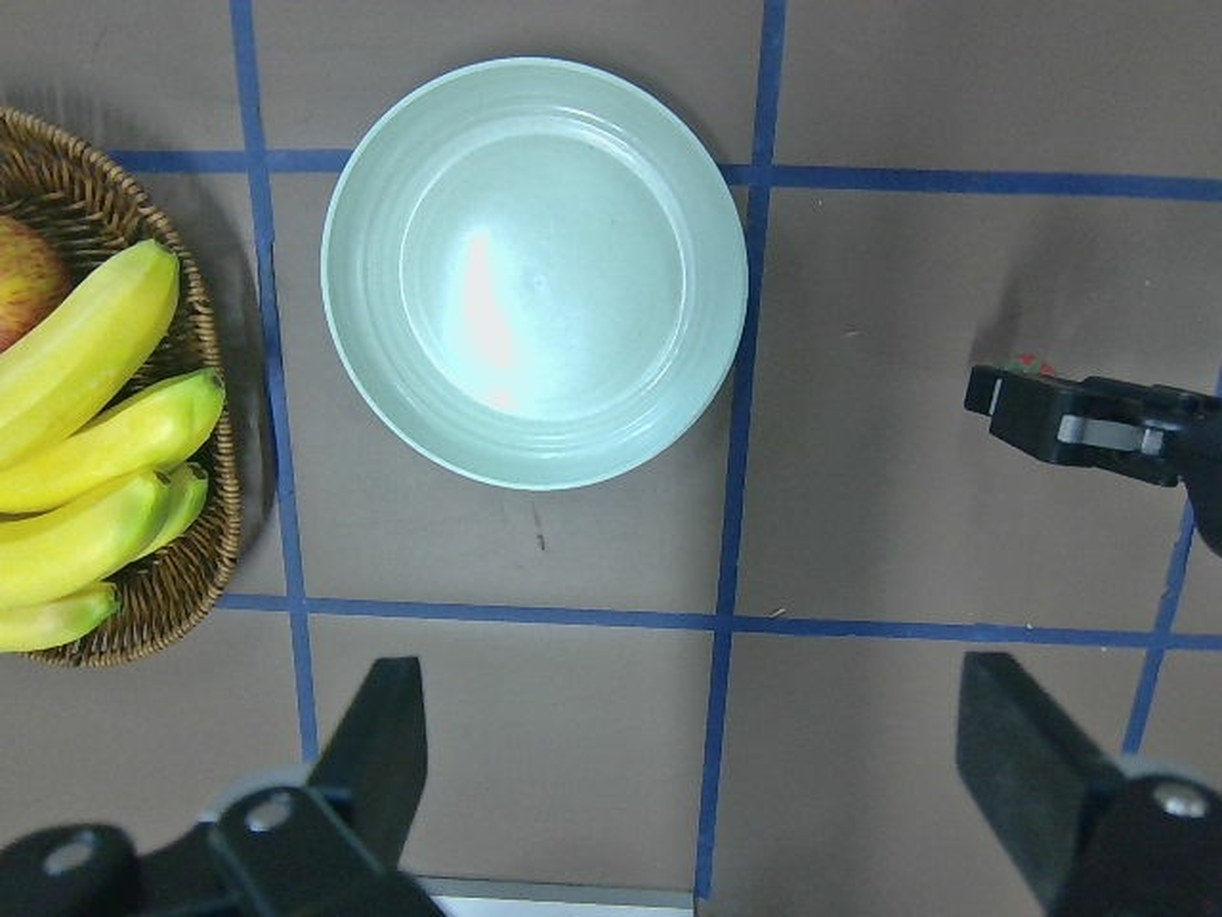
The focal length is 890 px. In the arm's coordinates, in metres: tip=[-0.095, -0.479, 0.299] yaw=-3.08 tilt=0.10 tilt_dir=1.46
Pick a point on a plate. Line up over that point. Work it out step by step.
Plate: at (537, 256)
Going straight down, the gripper lands at: (673, 357)
Error right in the image ≈ -0.064 m
Error up in the image ≈ 0.048 m
Image right, in the arm's axes = (cos(yaw), sin(yaw)) = (cos(-3.08), sin(-3.08)) = (-0.998, -0.062)
Image up, in the arm's axes = (-sin(yaw), cos(yaw)) = (0.062, -0.998)
Move = error right × image right + error up × image up = -0.064 × (-0.998, -0.062) + 0.048 × (0.062, -0.998) = (0.067, -0.044) m
Goal = tip + move = (-0.095, -0.479) + (0.067, -0.044) = (-0.028, -0.523) m
Length of the move = √(0.067² + (-0.044)²) = 0.080 m
Already lined up (within 0.02 m)? 0.080 ≥ 0.02, so no
